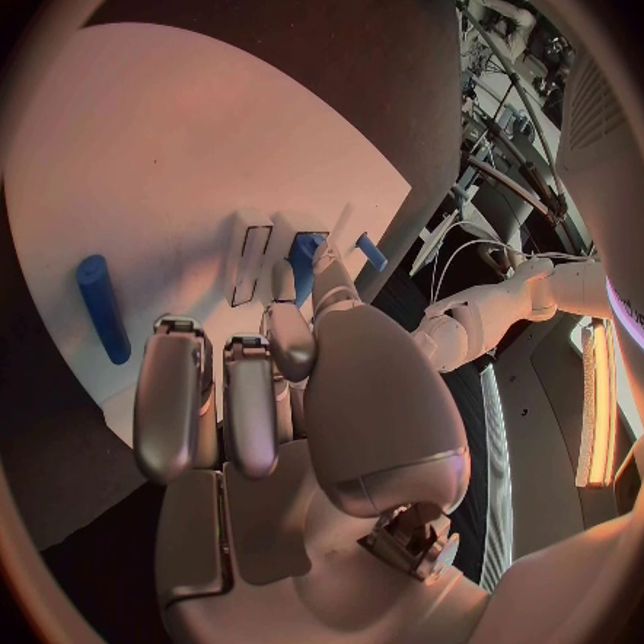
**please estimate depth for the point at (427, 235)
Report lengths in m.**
around 1.304 m

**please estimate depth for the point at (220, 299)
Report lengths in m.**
around 0.131 m

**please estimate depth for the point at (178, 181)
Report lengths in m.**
around 0.062 m

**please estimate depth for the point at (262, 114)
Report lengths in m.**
around 0.069 m

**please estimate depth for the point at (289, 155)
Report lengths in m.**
around 0.095 m

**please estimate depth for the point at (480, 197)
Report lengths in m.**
around 1.018 m

